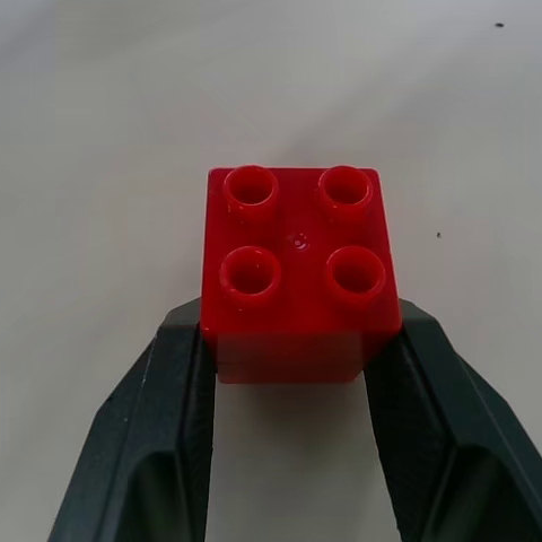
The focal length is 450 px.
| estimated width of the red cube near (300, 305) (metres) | 0.032 |
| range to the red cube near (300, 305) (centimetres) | 7.2 |
